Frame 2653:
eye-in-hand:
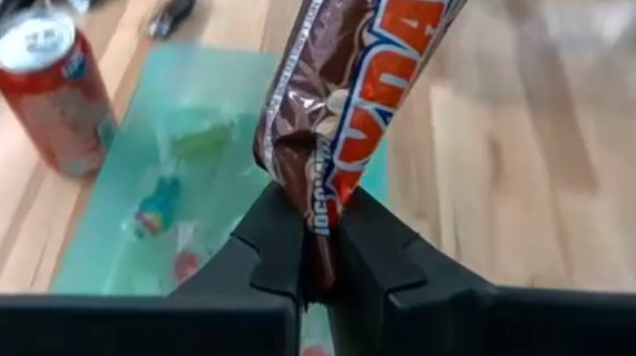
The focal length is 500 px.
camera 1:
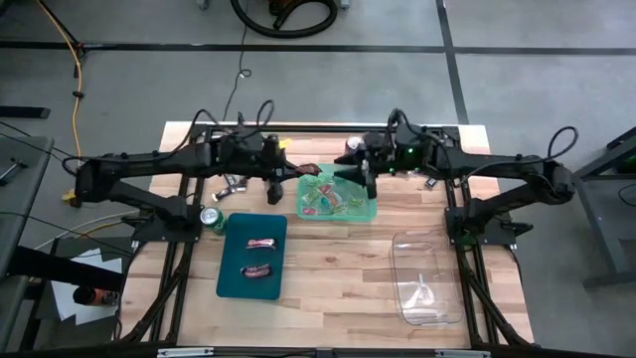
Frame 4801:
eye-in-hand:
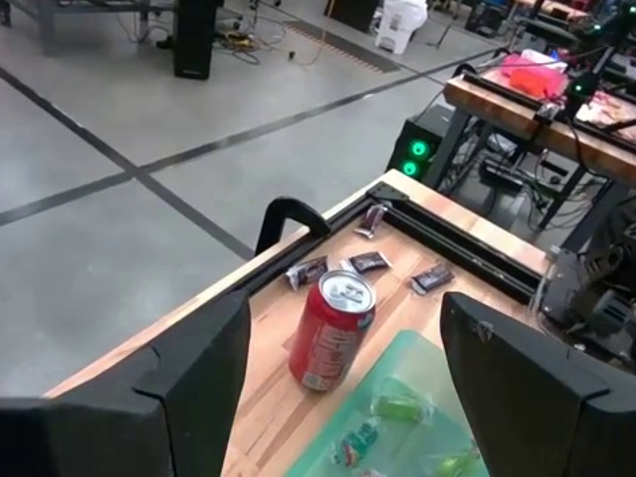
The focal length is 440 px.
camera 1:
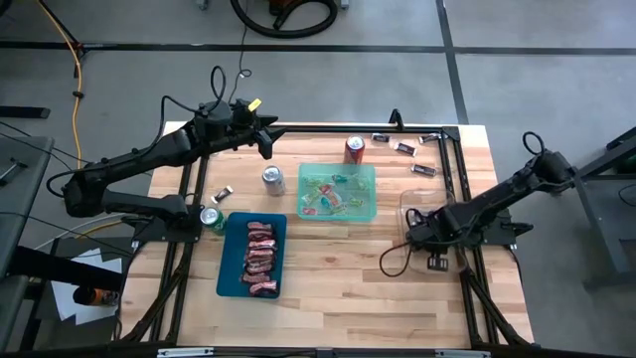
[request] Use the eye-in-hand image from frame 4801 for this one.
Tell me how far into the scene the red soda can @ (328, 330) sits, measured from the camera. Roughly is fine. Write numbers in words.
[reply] Thirty-nine centimetres
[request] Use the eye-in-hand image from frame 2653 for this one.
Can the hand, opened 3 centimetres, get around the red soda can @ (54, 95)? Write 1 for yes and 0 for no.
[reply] 0
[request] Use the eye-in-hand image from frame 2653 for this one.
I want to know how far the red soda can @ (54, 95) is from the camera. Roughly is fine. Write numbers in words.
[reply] Thirty-two centimetres
